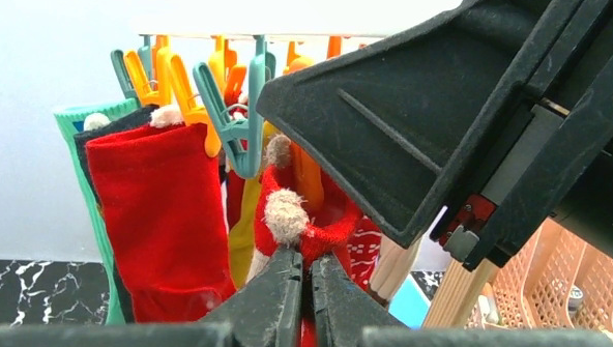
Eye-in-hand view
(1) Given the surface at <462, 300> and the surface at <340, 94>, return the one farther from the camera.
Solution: The surface at <462, 300>.
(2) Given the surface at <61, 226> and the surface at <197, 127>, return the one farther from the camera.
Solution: The surface at <61, 226>.
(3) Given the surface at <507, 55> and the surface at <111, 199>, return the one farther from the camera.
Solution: The surface at <111, 199>.
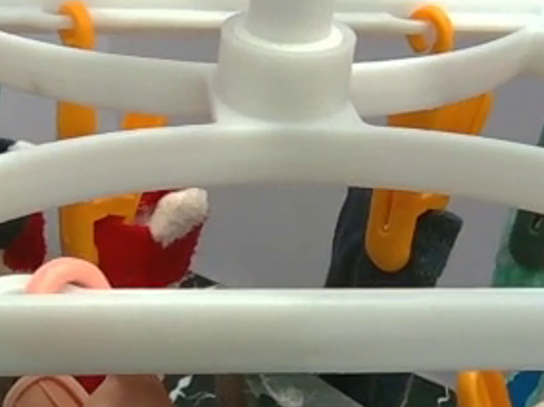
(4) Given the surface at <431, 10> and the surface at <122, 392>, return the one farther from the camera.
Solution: The surface at <431, 10>.
